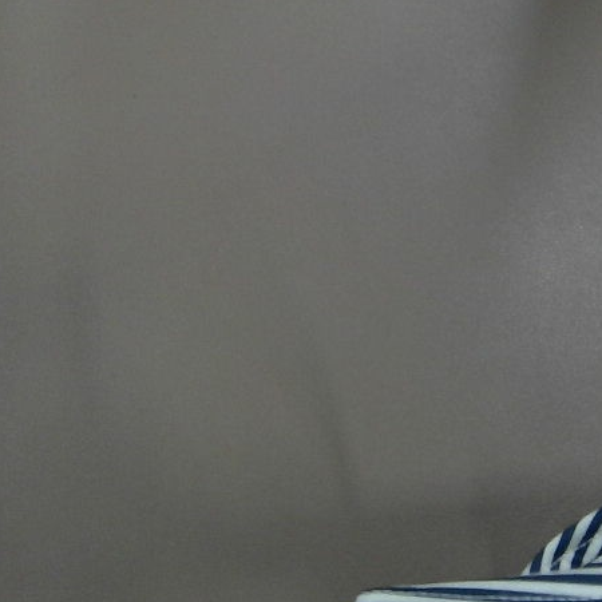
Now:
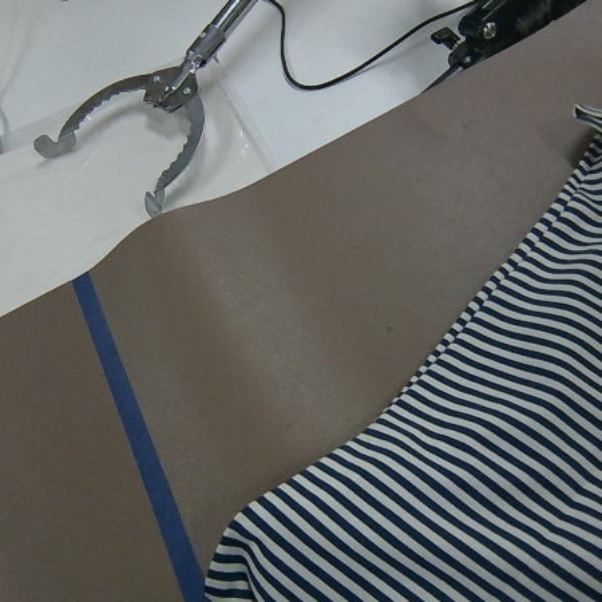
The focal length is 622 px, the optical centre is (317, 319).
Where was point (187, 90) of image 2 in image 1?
out of view
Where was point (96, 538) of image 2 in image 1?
out of view
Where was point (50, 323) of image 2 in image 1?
out of view
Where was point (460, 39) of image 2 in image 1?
out of view
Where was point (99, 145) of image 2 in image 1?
out of view
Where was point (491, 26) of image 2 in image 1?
out of view
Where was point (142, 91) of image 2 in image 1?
out of view
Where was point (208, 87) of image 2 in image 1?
out of view
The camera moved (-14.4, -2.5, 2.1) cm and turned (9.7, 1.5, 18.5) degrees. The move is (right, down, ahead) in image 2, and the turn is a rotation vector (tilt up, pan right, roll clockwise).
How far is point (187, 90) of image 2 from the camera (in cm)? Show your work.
In image 1: out of view, so can't triangulate
Estimated depth ~ 50.9 cm
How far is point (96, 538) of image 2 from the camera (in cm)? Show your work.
In image 1: out of view, so can't triangulate
Estimated depth ~ 25.9 cm
